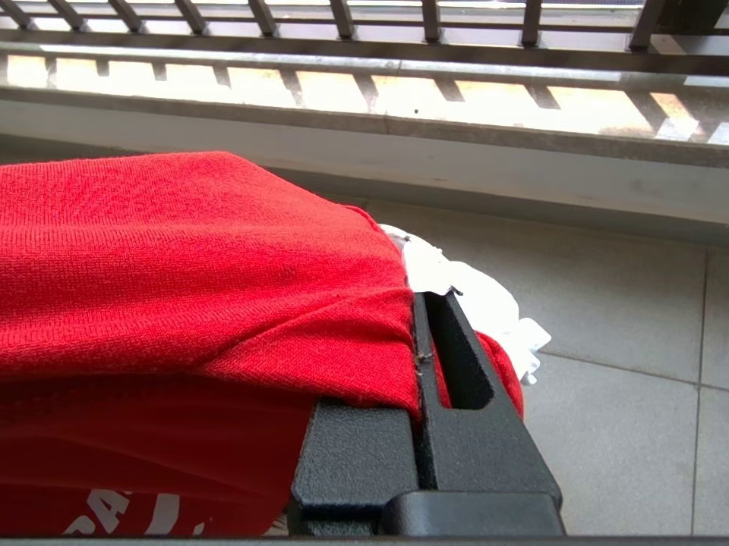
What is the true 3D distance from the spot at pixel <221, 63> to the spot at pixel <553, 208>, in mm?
633

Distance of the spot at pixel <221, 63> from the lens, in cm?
84

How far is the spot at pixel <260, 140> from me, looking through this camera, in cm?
90

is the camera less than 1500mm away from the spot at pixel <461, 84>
Yes.

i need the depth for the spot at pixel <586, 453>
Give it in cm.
77

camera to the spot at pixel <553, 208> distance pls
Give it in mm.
874

